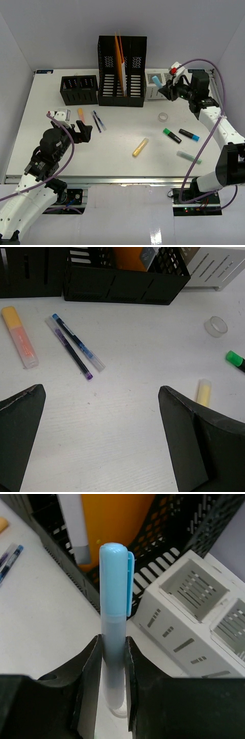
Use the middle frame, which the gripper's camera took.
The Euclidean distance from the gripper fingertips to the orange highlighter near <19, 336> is 257 mm.
